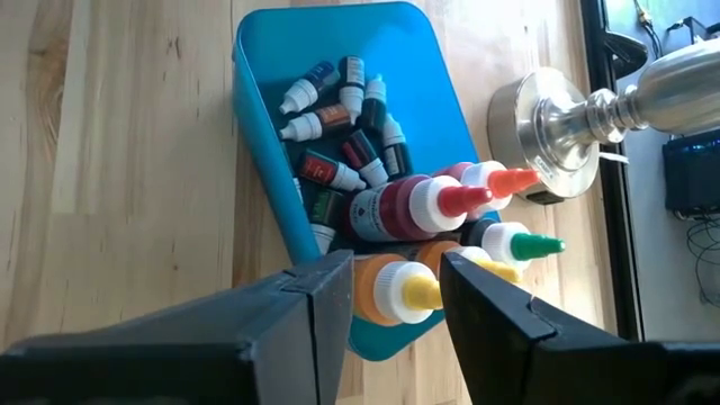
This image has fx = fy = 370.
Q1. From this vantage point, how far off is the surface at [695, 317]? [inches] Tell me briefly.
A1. From the lens, the surface at [695, 317] is about 86.0 in away.

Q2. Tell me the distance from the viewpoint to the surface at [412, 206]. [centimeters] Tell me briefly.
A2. The distance from the camera to the surface at [412, 206] is 18.3 cm.

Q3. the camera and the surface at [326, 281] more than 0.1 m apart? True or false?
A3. False

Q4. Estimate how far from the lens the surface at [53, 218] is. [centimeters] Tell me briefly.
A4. The range from the camera to the surface at [53, 218] is 17.9 cm.

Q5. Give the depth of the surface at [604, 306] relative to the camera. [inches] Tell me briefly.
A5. The range from the camera to the surface at [604, 306] is 15.6 in.

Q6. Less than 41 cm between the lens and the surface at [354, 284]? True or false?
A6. True

